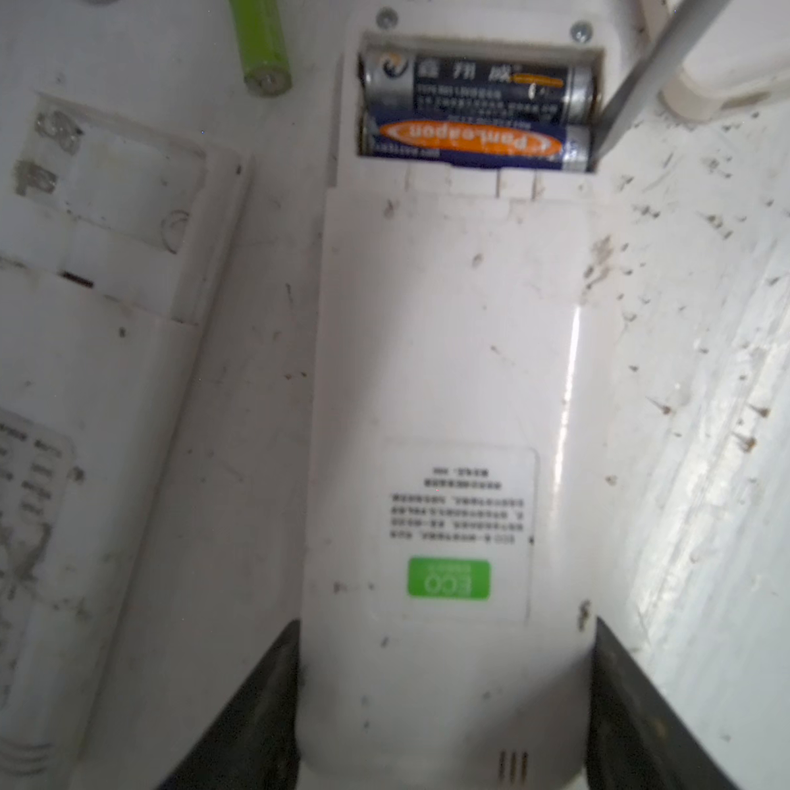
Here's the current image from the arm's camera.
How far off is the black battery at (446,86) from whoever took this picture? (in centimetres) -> 8.2 cm
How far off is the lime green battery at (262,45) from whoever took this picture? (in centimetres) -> 9.6 cm
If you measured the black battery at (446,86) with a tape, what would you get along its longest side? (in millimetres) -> 43 mm
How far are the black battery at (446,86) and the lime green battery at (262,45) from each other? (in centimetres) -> 4.5 cm
